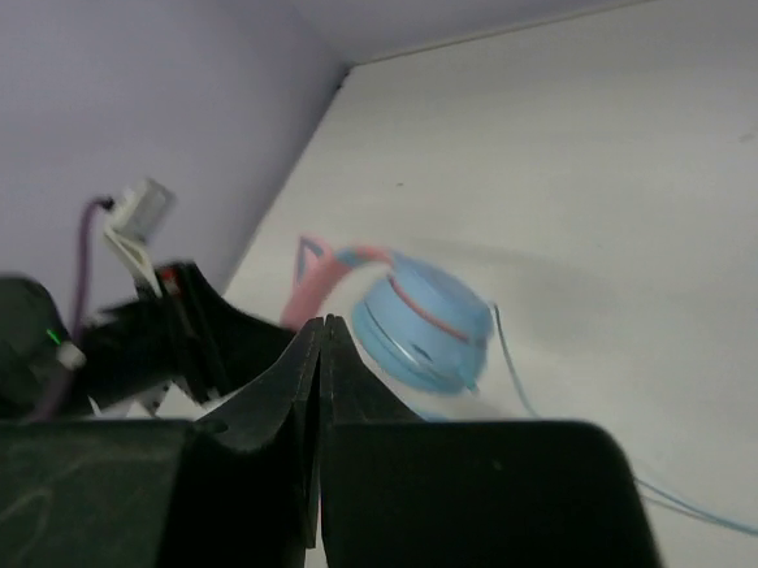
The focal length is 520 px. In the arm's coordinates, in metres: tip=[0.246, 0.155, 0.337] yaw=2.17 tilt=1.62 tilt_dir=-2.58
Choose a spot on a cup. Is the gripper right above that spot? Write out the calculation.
Cup: pixel (427, 328)
Spot straight below the gripper: (643, 548)
Gap right in the picture ~ -0.025 m
Gap up in the picture ~ 0.073 m
Picture right, in the arm's axes = (cos(yaw), sin(yaw)) = (cos(2.17), sin(2.17)) = (-0.564, 0.826)
Picture up, in the arm's axes = (-sin(yaw), cos(yaw)) = (-0.826, -0.564)
Move = gap right * picture right + gap up * picture up = -0.025 * (-0.564, 0.826) + 0.073 * (-0.826, -0.564) = (-0.046, -0.062) m
New position = tip + move = (0.246, 0.155) + (-0.046, -0.062) = (0.200, 0.093) m
Distance to move = sqrt((-0.046)**2 + (-0.062)**2) = 0.077 m
Lined up (within 0.02 m)? 0.077 >= 0.02, so no
